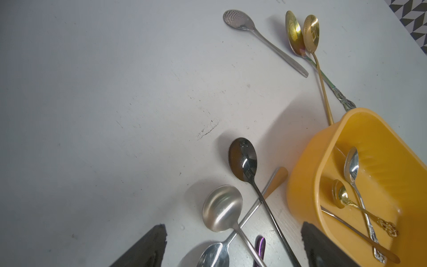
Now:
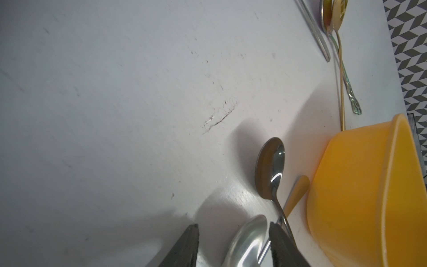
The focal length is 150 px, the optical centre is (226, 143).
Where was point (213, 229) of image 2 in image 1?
[205, 196]
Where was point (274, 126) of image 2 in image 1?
[251, 132]
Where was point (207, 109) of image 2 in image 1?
[200, 126]
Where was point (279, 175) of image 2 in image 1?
[247, 162]
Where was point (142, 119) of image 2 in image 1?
[165, 135]
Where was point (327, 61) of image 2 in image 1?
[306, 76]
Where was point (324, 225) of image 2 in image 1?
[293, 201]
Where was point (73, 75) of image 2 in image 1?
[138, 119]
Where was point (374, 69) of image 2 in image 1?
[380, 68]
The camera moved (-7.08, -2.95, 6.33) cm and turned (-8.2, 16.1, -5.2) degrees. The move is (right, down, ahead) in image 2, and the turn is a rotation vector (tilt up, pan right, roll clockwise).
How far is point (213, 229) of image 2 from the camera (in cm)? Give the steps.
Same point in image 1: (205, 196)
Lens distortion: small, but non-square pixels can throw off triangulation
Estimated depth ≈ 11.1 cm
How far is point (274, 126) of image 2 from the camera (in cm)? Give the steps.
Same point in image 1: (251, 132)
Lens distortion: small
With the camera's turn undone = (251, 132) rotated by (8.2, -16.1, 5.2) degrees = (211, 111)
Parallax in x = 211 - 274 = -63 px
Pixels from centre = 211 - 226 = -15 px
Depth = (focal length · move right - pixels from centre · move ahead) / parallax = (150 · (-7.08) - (-15) · 6.33) / (-63) = (-1062 - (-94.95)) / (-63) = -967.05 / (-63) = 15.3 cm
